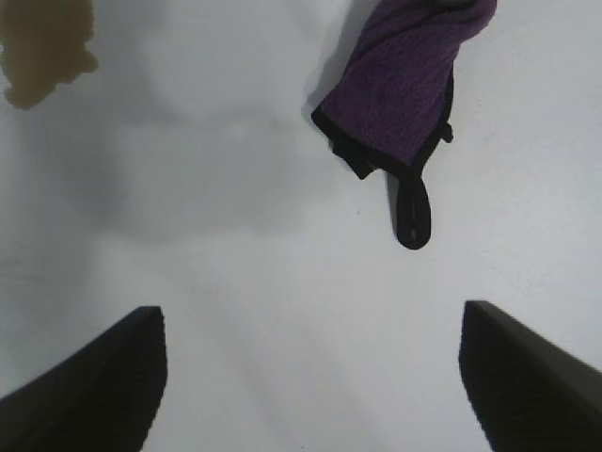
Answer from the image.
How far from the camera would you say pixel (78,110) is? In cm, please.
26.8 centimeters.
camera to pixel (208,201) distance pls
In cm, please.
26.8 centimeters.
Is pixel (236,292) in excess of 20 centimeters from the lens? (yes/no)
Yes.
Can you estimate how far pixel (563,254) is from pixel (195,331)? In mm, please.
205 millimeters.
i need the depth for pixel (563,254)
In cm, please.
25.3 centimeters.
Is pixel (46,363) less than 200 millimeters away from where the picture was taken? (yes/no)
No.
